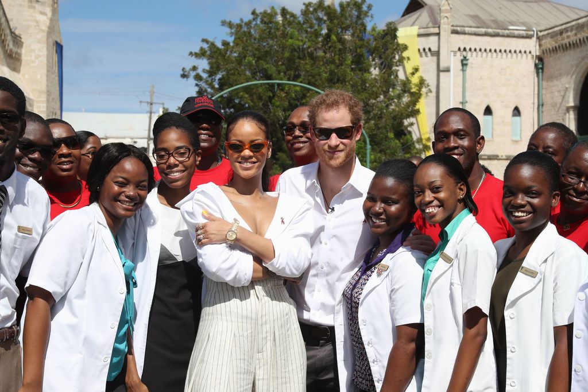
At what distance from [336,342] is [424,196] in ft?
3.78

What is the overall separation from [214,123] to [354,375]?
2758 mm

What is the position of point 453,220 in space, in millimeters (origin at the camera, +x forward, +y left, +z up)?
(3512, -906, -140)

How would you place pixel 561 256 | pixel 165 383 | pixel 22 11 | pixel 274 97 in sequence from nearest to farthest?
pixel 561 256, pixel 165 383, pixel 274 97, pixel 22 11

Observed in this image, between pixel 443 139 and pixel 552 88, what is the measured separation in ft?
130

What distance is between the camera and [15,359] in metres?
3.31

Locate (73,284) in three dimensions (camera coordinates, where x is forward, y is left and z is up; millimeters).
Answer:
(3443, 1231, -493)

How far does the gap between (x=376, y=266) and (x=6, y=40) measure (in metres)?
24.9

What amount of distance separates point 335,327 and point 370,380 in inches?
17.4

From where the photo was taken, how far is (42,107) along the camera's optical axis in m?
27.6

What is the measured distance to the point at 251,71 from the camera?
24391mm

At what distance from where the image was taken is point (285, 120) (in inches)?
907

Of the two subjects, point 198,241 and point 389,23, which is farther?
point 389,23

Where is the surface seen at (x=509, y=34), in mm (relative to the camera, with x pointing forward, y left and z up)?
(41031, -14284, 10718)

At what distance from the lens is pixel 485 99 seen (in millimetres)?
41156

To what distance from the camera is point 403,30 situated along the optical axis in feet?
133

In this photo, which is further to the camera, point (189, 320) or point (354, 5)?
point (354, 5)

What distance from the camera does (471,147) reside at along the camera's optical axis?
456 centimetres

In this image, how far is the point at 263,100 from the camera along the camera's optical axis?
23.1 m

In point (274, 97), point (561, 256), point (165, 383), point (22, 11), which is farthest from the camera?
point (22, 11)

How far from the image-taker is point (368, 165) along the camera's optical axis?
21.8 m

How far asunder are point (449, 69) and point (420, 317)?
38760 mm

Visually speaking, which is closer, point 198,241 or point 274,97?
point 198,241
